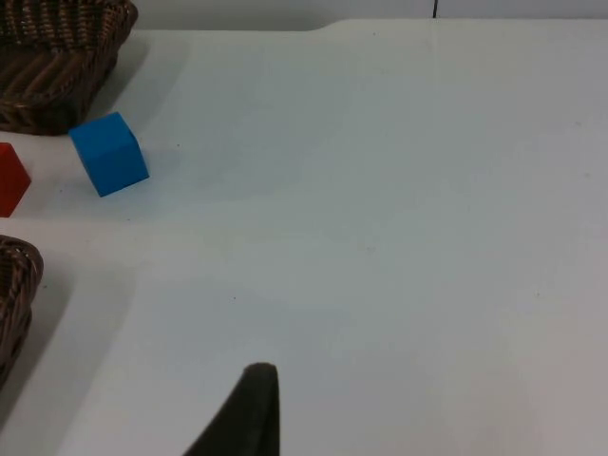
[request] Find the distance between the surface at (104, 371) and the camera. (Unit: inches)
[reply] 16.9 inches
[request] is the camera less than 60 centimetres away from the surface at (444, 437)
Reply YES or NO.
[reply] YES
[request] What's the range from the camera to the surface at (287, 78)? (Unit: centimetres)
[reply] 66.0 centimetres
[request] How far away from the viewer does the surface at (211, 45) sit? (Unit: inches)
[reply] 28.0 inches
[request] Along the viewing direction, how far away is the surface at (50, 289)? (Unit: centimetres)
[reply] 48.2 centimetres
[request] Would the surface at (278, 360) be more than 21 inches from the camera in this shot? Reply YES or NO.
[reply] NO
